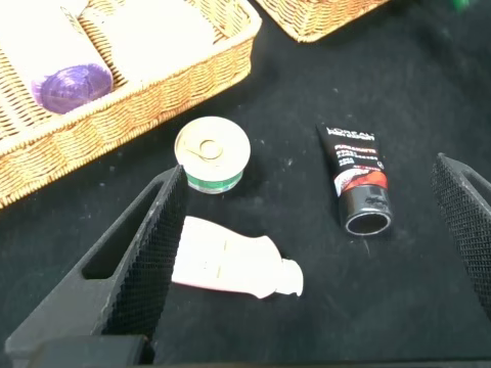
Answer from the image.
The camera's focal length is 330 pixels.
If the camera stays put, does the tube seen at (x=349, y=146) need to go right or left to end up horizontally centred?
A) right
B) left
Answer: B) left
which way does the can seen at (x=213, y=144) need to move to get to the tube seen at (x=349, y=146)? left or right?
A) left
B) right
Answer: B) right
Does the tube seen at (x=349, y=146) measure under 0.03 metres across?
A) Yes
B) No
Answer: B) No
